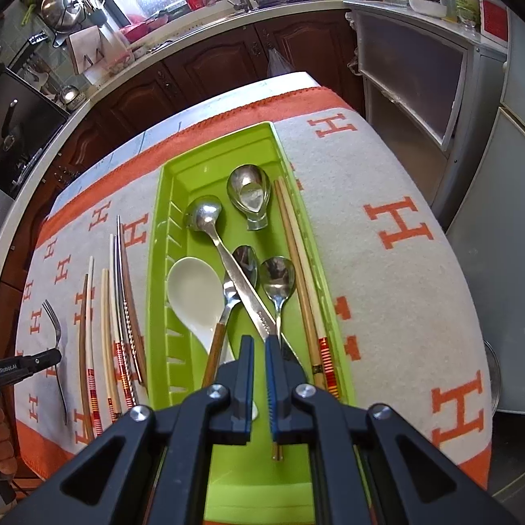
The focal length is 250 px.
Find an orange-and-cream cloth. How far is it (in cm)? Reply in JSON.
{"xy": [397, 283], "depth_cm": 15.5}
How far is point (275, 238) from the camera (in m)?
0.198
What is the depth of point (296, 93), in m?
0.286
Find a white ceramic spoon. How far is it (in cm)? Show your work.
Position in the image: (195, 288)
Opposite edges: (179, 318), (221, 283)
Size in the image = sqrt((221 - 179)^2 + (318 - 283)^2) = 55 px
Actual size: about 4.0 cm
Distance = focal length * actual size / size in the image = 250 * 4.0 / 55 = 18.2 cm
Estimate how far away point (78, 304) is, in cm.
25.7
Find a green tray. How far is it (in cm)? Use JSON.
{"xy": [251, 487], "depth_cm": 12.7}
